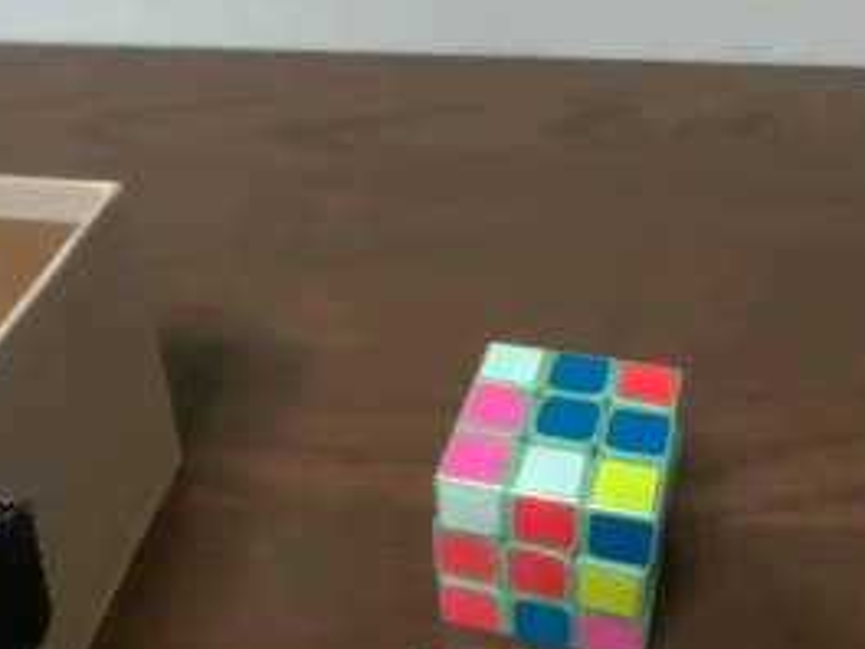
The colour cube is approximately 55 mm in width.
In camera coordinates, the colour cube has a depth of 259 mm.
